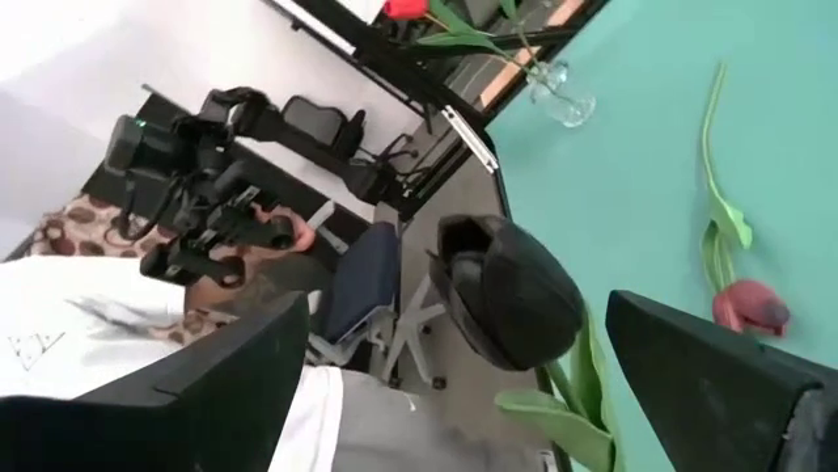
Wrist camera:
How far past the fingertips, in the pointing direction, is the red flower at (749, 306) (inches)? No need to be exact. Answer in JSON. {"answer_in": 7}
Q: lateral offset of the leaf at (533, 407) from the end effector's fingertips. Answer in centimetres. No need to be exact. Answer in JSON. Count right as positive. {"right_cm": 2}
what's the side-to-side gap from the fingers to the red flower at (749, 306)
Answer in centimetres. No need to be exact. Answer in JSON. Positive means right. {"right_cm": 22}
